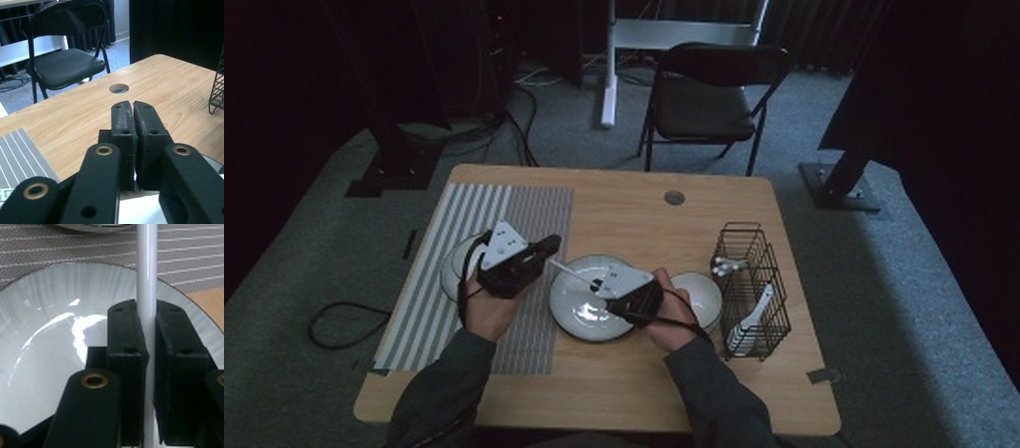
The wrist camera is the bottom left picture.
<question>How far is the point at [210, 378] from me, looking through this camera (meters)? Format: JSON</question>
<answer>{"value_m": 0.071}</answer>
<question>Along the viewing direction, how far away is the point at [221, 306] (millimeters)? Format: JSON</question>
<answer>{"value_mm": 308}</answer>
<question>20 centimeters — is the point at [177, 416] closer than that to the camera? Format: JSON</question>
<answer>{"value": true}</answer>
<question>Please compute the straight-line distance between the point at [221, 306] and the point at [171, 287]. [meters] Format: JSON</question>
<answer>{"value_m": 0.098}</answer>
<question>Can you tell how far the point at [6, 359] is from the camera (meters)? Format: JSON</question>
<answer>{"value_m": 0.191}</answer>
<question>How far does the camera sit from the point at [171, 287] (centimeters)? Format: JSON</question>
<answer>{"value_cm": 23.1}</answer>
